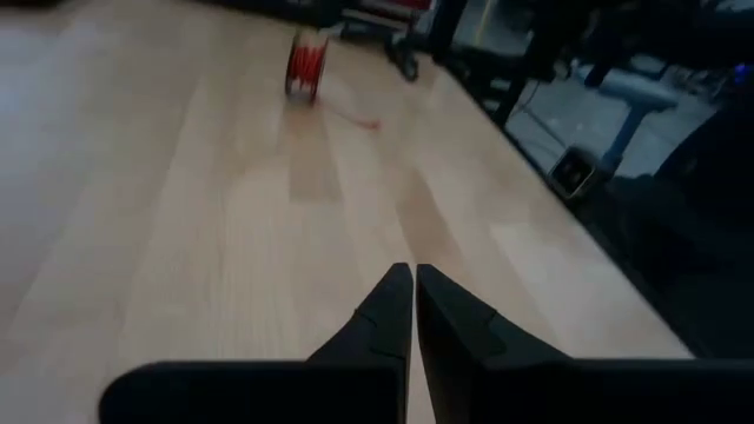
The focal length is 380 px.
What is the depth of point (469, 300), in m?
0.080
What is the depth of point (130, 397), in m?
0.036
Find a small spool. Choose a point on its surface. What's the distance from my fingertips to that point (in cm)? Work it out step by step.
Where the fingertips would meet: pixel (414, 281), depth ≈ 11.0 cm
Small spool: pixel (304, 68), depth ≈ 41.1 cm
Ahead = object depth - fingertip depth = 41.1 - 11.0 = 30.1 cm
Right of the fingertips ≈ -9.1 cm
Down from the fingertips ≈ -17.7 cm
Total distance = sqrt(ahead^2 + right^2 + down^2) = sqrt(30.1^2 + (-9.1)^2 + (-17.7)^2) = 36.1 cm
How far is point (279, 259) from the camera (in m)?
0.256
